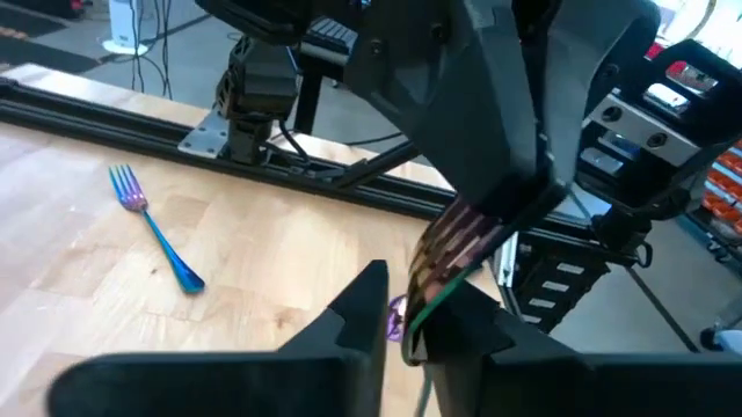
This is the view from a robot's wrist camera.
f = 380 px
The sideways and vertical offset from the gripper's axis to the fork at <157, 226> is 24.3 centimeters to the left and 9.5 centimeters down.
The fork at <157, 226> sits 37.7 centimeters from the gripper's fingertips.
